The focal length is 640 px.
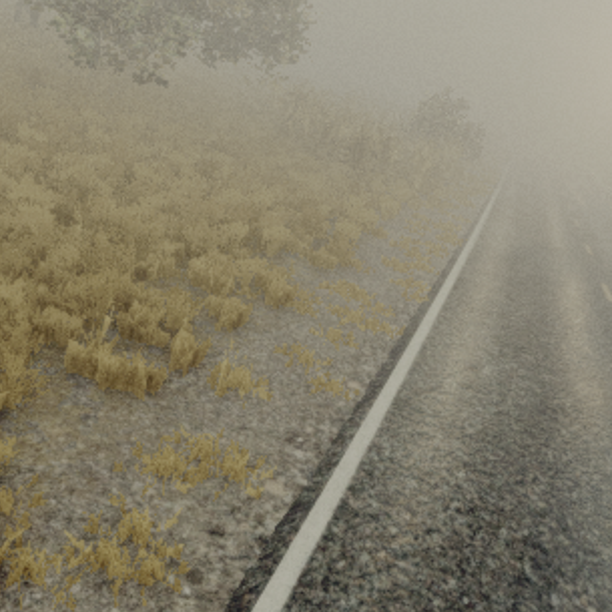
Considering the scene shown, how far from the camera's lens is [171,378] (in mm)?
6783

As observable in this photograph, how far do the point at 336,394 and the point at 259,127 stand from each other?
16.8m

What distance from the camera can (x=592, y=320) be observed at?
12.8 m

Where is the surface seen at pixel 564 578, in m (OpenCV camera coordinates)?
(2.14, 2.23, 5.24)

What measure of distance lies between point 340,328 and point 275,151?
10953 mm

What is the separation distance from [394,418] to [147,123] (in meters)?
14.0

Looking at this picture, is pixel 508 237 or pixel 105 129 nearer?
pixel 105 129

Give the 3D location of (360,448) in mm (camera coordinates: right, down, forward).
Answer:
(552, 1367, 6302)

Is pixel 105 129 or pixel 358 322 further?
pixel 105 129

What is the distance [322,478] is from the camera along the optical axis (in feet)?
19.0

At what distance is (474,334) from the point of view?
1009 cm

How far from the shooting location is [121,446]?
561cm

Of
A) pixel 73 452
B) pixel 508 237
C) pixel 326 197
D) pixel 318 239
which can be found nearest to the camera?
pixel 73 452

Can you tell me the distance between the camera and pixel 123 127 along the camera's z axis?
15.8 metres

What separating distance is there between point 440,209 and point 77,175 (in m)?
12.4

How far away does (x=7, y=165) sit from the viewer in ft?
33.0

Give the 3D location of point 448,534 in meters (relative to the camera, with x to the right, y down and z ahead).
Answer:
(1.21, 1.90, 5.40)

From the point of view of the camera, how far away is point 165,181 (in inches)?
516

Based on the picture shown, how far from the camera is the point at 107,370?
6.23 meters

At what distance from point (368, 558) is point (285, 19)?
19991 millimetres

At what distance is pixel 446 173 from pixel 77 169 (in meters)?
20.1

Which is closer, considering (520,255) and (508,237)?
(520,255)

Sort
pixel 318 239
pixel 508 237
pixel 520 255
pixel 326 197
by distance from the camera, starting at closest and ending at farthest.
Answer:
pixel 318 239, pixel 326 197, pixel 520 255, pixel 508 237
